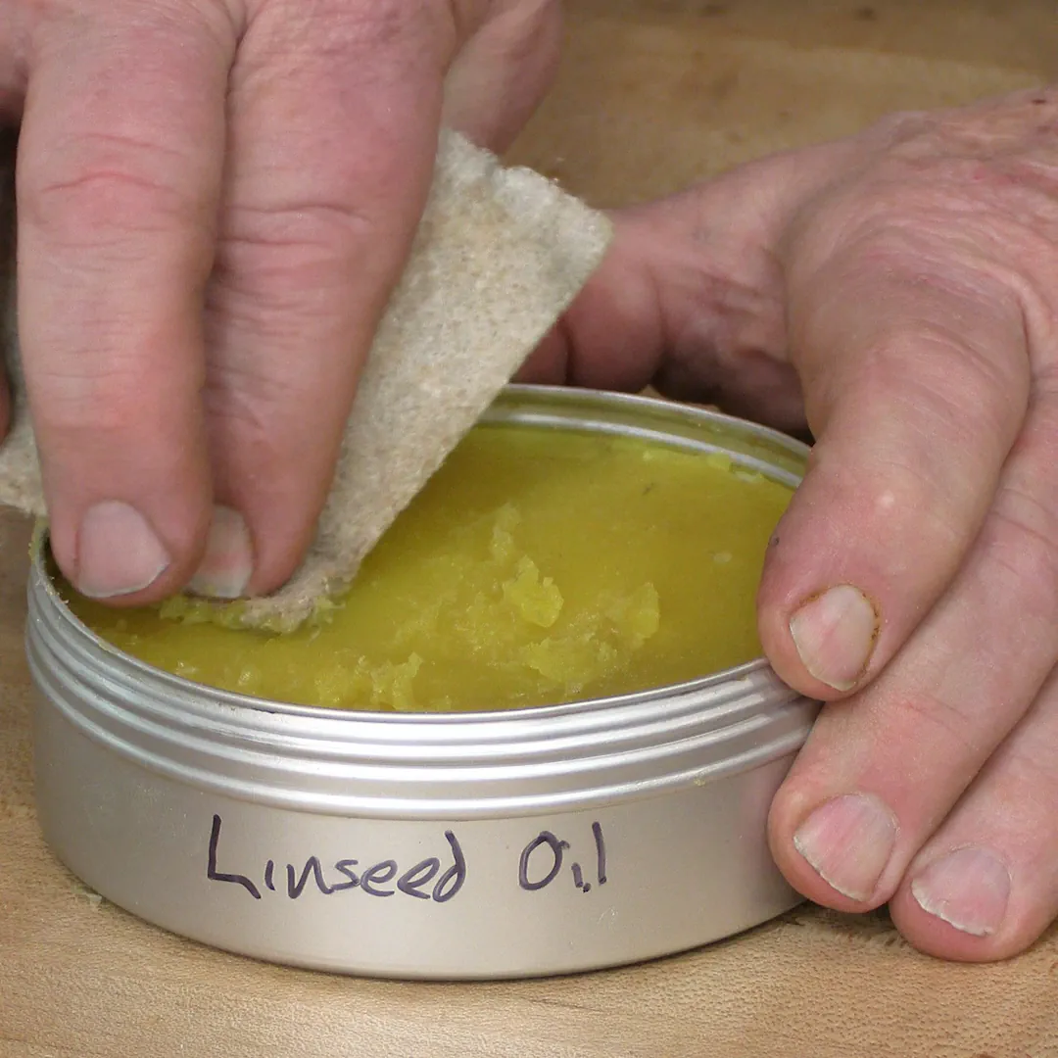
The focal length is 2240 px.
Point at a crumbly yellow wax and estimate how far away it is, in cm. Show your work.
Pixel: (514, 585)
Endpoints: (113, 644), (774, 527)
Size in pixels = √((774 − 113)² + (644 − 527)²) = 671 px
Real size ≈ 9.3 cm
Distance = focal length × real size / size in pixels = 2240 × 9.3 / 671 = 31.0 cm
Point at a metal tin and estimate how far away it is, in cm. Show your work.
Pixel: (423, 793)
Endpoints: (42, 815), (789, 762)
Size in pixels = √((789 − 42)² + (815 − 762)²) = 749 px
Real size ≈ 9.1 cm
Distance = focal length × real size / size in pixels = 2240 × 9.1 / 749 = 27.2 cm
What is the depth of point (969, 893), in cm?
27.8
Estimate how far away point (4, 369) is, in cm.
30.7
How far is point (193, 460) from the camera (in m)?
0.28
